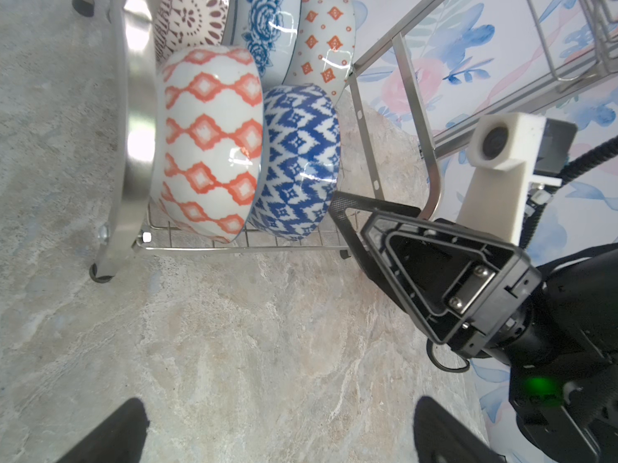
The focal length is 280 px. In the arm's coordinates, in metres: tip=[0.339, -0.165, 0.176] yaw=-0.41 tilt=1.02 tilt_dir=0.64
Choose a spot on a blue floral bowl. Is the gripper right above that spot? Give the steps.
Blue floral bowl: pixel (263, 32)
Spot straight below the gripper: (147, 384)
Error right in the picture ≈ 0.011 m
Error up in the picture ≈ 0.228 m
Picture right, in the arm's axes = (cos(yaw), sin(yaw)) = (cos(-0.41), sin(-0.41)) = (0.917, -0.399)
Picture up, in the arm's axes = (-sin(yaw), cos(yaw)) = (0.399, 0.917)
Move = error right · picture right + error up · picture up = 0.011 · (0.917, -0.399) + 0.228 · (0.399, 0.917) = (0.101, 0.205) m
New position = tip + move = (0.339, -0.165) + (0.101, 0.205) = (0.440, 0.040) m
Distance to move = √(0.101² + 0.205²) = 0.229 m
Lined up (within 0.02 m)? 0.229 ≥ 0.02, so no
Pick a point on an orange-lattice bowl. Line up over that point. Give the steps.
Orange-lattice bowl: pixel (207, 147)
Spot straight below the gripper: (147, 384)
Error right in the picture ≈ -0.025 m (as if seen from straight overhead; perspective puts the point's pixel right of the landing spot)
Error up in the picture ≈ 0.106 m
Picture right, in the arm's axes = (cos(yaw), sin(yaw)) = (cos(-0.41), sin(-0.41)) = (0.917, -0.399)
Picture up, in the arm's axes = (-sin(yaw), cos(yaw)) = (0.399, 0.917)
Move = error right · picture right + error up · picture up = -0.025 · (0.917, -0.399) + 0.106 · (0.399, 0.917) = (0.019, 0.107) m
New position = tip + move = (0.339, -0.165) + (0.019, 0.107) = (0.358, -0.058) m
Distance to move = √(0.019² + 0.107²) = 0.109 m
Already lined up (within 0.02 m)? 0.109 ≥ 0.02, so no
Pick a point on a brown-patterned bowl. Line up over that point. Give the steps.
Brown-patterned bowl: pixel (186, 19)
Spot straight below the gripper: (147, 384)
Error right in the picture ≈ -0.040 m (as if seen from straight overhead; perspective puts the point's pixel right of the landing spot)
Error up in the picture ≈ 0.206 m
Picture right, in the arm's axes = (cos(yaw), sin(yaw)) = (cos(-0.41), sin(-0.41)) = (0.917, -0.399)
Picture up, in the arm's axes = (-sin(yaw), cos(yaw)) = (0.399, 0.917)
Move = error right · picture right + error up · picture up = -0.040 · (0.917, -0.399) + 0.206 · (0.399, 0.917) = (0.046, 0.205) m
New position = tip + move = (0.339, -0.165) + (0.046, 0.205) = (0.385, 0.040) m
Distance to move = √(0.046² + 0.205²) = 0.210 m
Already lined up (within 0.02 m)? 0.210 ≥ 0.02, so no
